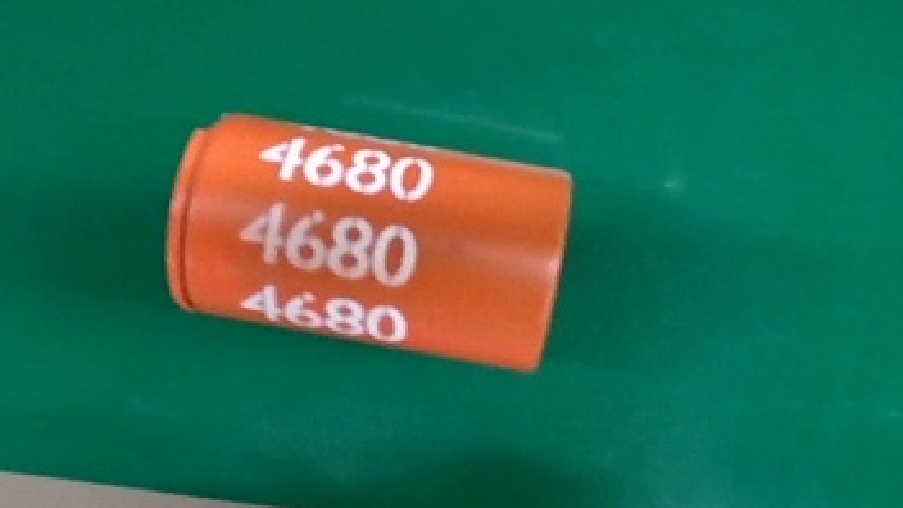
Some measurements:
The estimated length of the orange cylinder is 7.5 cm.
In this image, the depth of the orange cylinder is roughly 18.8 cm.
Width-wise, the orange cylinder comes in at 4.0 cm.
